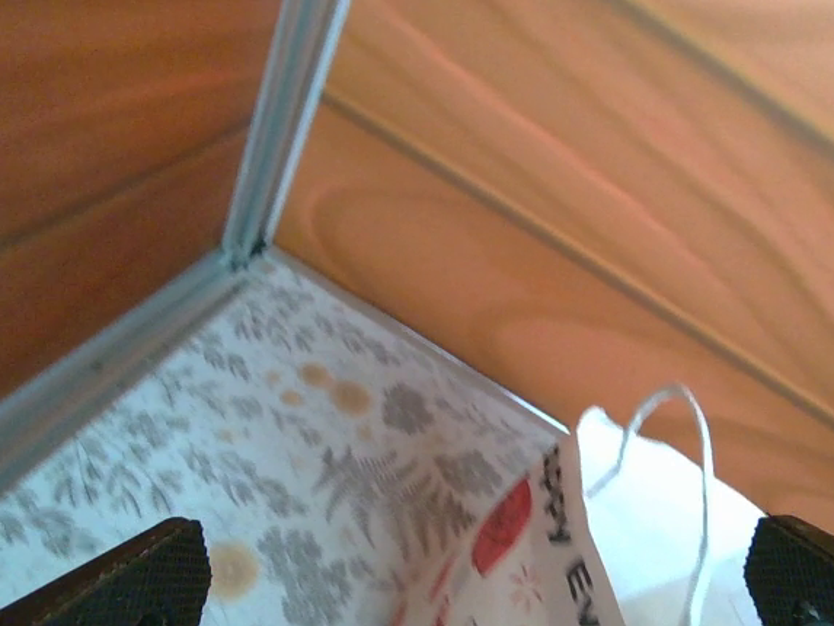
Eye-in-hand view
Q: fingertips to the bag at (641, 510) under 10 centimetres?
A: no
